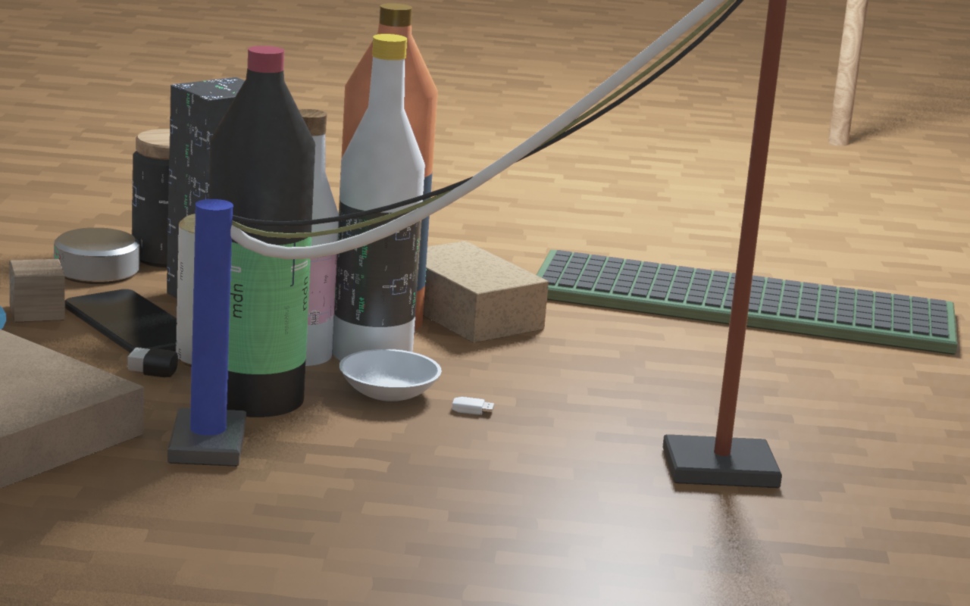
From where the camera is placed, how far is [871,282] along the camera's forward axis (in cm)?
215.8

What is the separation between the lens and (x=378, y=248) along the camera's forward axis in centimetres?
177.3

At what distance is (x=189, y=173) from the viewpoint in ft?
6.199

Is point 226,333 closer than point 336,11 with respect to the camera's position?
Yes

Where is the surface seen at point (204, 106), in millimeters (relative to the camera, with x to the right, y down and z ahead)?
(-265, -185, 1850)

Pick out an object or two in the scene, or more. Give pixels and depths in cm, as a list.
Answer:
- box [481,293]: 187.6 cm
- plug [471,406]: 172.1 cm

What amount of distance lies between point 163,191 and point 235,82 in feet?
0.513

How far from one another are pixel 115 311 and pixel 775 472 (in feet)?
2.166

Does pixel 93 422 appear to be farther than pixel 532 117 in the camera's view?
No

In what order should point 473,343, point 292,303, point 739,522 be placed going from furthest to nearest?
point 473,343, point 292,303, point 739,522

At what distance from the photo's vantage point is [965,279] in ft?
7.186

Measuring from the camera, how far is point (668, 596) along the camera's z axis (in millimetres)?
1430

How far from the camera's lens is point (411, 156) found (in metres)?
1.763

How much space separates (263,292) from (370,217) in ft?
0.524

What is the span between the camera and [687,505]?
1.579 metres

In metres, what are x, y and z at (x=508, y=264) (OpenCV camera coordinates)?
(0.024, -0.038, 1.962)

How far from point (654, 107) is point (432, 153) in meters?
1.042

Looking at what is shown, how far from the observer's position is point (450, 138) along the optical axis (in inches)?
102.64
